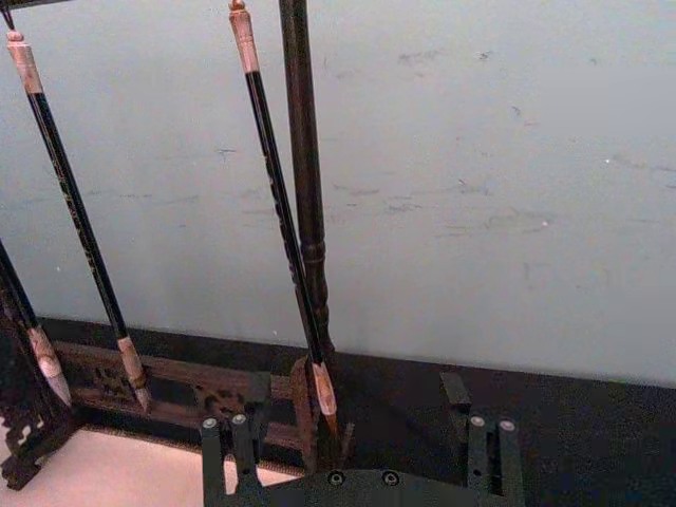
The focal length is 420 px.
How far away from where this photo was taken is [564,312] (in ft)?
1.22

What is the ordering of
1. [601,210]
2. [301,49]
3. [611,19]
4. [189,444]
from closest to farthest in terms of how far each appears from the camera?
[301,49]
[611,19]
[601,210]
[189,444]

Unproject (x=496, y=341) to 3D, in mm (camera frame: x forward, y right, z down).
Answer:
(404, 157, 86)

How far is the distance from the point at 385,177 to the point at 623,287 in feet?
0.73

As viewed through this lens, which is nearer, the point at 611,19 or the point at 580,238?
the point at 611,19

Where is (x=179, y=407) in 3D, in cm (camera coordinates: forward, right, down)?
(31.5, -11.9, 11.7)

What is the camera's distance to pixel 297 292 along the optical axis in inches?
8.63

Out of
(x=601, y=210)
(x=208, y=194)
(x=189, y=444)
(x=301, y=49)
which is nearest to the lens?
(x=301, y=49)

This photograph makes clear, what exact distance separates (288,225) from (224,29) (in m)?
0.22

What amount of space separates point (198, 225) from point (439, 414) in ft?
0.98

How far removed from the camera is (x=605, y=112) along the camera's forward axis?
294 millimetres

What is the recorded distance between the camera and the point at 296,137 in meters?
0.19

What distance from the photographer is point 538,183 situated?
1.074 feet

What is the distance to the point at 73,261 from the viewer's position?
51.0 cm

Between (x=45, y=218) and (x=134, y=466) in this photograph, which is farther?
(x=45, y=218)

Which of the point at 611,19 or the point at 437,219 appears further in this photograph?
the point at 437,219

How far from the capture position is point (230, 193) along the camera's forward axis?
1.329 ft

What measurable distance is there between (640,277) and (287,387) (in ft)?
0.98

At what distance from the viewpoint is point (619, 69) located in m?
0.28

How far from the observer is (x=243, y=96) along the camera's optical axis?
35.7 cm

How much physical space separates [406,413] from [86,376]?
0.27m

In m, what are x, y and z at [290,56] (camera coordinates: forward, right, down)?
(0.177, -0.019, -0.084)

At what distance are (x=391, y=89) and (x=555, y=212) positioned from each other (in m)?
0.17
